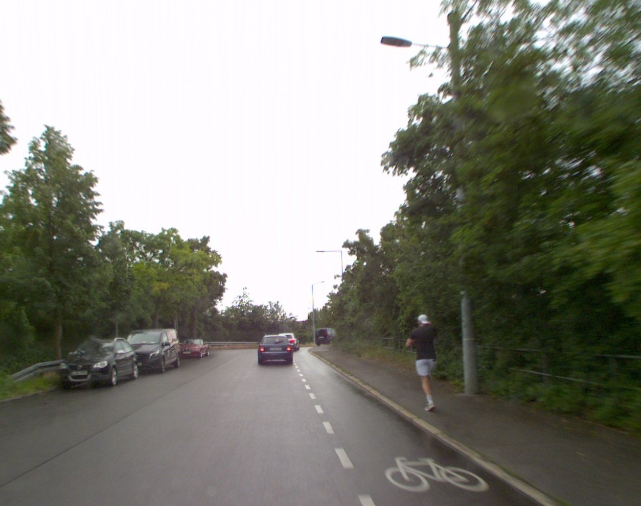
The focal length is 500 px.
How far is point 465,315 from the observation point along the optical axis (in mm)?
11831

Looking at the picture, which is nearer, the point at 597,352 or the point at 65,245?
the point at 597,352

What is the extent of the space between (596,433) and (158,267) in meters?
26.6

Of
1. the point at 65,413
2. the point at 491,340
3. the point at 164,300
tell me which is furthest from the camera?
the point at 164,300

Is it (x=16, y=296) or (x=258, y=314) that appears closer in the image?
(x=16, y=296)

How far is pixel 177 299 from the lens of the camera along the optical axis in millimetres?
33554

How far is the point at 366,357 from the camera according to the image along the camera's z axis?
25486 mm

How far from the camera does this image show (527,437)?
6.78 meters

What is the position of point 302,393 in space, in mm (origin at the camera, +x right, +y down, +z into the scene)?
(-481, 3514, 12166)

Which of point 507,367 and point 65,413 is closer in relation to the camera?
point 65,413

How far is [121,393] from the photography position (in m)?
12.8

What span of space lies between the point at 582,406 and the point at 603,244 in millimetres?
3629

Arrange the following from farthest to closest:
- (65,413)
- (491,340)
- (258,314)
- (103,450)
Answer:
(258,314) > (491,340) > (65,413) > (103,450)

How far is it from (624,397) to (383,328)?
1933cm

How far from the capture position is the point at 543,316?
9.56 m

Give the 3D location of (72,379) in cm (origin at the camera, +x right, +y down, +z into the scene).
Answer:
(-757, 377, 1397)

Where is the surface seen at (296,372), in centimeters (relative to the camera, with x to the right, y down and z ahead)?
(-98, 458, 1872)

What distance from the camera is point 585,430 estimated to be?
280 inches

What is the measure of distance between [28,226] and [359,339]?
20187mm

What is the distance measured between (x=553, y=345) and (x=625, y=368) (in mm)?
1702

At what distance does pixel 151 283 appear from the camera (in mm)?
28116

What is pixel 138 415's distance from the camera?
8933 mm

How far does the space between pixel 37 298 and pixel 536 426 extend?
51.3ft
